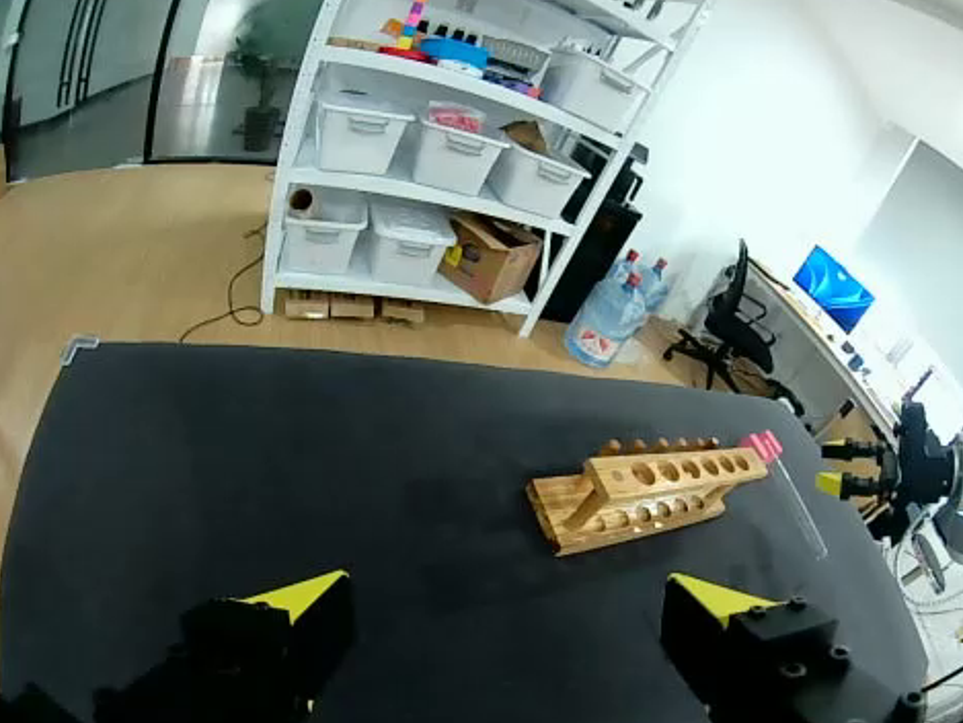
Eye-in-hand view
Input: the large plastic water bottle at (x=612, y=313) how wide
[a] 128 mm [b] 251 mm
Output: b
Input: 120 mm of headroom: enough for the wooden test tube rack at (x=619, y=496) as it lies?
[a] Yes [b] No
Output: a
